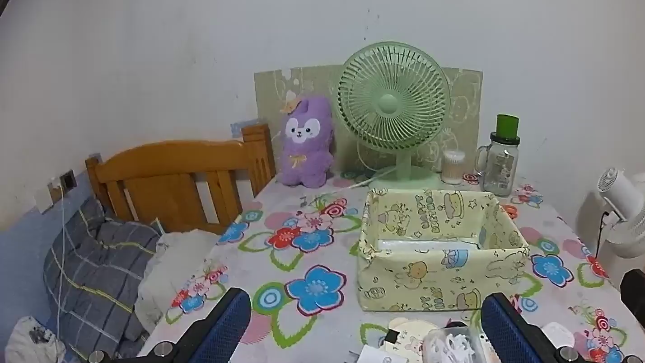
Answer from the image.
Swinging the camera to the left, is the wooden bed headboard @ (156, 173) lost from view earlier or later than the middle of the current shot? later
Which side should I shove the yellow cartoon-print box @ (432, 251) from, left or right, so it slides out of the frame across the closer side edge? left
